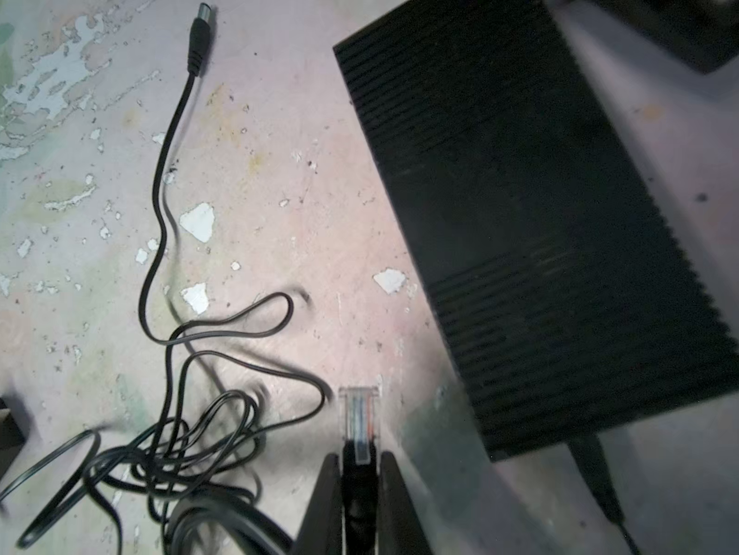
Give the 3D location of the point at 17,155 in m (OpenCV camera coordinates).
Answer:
(-0.225, -0.073, 0.193)

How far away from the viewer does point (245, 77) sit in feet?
0.521

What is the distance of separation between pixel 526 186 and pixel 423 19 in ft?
0.245

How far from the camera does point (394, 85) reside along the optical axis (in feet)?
0.399

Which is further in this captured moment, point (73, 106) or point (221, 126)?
point (73, 106)

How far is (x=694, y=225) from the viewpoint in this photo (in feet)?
0.357

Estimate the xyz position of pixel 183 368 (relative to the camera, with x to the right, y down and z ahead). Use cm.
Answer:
(-9.0, 4.1, 14.5)

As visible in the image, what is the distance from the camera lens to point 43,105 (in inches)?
7.59

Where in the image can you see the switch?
(542, 231)

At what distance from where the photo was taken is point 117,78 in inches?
7.10

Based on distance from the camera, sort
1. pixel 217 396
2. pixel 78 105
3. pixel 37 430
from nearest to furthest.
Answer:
pixel 217 396 < pixel 37 430 < pixel 78 105

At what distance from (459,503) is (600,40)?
168 millimetres

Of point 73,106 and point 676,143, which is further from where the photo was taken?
point 73,106

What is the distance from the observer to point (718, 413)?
10.0 cm

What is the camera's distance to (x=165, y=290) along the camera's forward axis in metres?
0.153

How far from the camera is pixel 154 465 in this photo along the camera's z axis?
0.429 ft

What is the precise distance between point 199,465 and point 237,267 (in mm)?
85

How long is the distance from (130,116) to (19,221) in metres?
0.097
